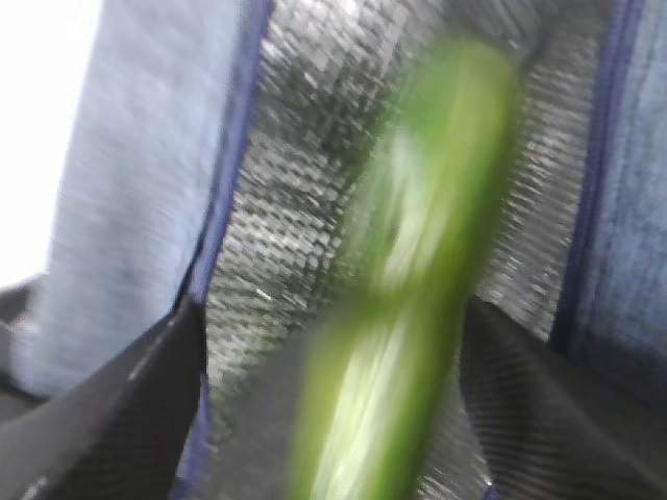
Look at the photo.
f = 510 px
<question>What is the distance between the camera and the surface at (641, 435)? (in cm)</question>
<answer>6.9 centimeters.</answer>
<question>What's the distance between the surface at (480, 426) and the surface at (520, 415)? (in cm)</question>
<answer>2.1 centimeters.</answer>
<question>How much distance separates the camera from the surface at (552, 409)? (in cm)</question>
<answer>7.9 centimeters.</answer>
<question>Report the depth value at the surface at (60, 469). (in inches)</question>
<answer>2.4 inches.</answer>
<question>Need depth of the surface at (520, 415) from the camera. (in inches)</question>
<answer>3.6 inches.</answer>
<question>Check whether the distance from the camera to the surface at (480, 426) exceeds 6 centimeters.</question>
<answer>Yes.</answer>
